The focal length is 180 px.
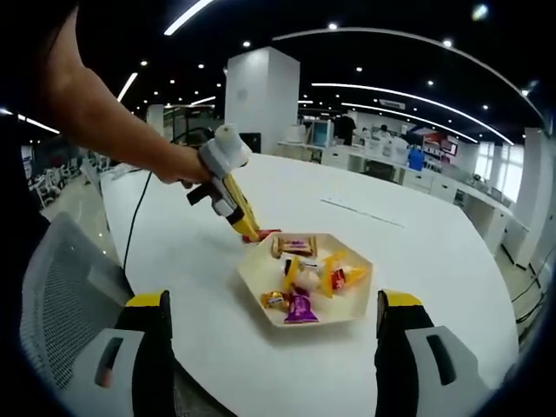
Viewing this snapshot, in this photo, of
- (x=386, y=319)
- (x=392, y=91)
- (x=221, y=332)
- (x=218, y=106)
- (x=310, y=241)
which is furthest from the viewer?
(x=218, y=106)

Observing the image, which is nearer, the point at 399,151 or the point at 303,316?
the point at 303,316

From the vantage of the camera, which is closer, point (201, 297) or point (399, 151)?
point (201, 297)

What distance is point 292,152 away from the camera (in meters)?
3.008

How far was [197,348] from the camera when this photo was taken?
160 mm

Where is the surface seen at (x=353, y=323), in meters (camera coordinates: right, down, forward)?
(0.107, 0.153, 0.202)

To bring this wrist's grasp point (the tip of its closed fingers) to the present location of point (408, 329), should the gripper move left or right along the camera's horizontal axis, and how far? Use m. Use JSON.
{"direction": "right", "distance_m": 0.050}

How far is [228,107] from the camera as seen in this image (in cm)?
298.8

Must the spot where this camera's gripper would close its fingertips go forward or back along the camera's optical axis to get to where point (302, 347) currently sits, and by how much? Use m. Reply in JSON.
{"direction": "forward", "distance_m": 0.048}

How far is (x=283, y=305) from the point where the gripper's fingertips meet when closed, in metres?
0.118

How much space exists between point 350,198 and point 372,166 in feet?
9.116

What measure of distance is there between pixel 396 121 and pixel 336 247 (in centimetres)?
679.5

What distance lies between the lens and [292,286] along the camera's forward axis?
0.234 meters

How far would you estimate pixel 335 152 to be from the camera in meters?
2.331

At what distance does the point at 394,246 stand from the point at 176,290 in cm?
46.3

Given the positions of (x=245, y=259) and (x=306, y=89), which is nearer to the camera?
(x=245, y=259)

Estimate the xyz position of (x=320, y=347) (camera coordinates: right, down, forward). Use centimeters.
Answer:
(5.4, 16.4, 17.4)

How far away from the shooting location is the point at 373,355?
0.151 m

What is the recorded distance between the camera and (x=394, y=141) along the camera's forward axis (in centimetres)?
189.9

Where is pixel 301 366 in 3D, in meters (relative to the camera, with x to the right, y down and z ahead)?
(0.030, 0.174, 0.151)

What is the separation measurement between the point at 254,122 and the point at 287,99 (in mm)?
818

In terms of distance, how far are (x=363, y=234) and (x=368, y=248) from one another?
6.0cm

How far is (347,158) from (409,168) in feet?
2.929

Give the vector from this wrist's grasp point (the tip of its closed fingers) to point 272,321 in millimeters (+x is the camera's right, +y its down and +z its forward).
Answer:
(-15, 70, 57)

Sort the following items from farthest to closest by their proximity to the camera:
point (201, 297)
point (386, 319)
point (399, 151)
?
point (399, 151), point (201, 297), point (386, 319)

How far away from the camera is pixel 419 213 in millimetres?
563

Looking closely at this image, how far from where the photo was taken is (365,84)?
138.81 inches
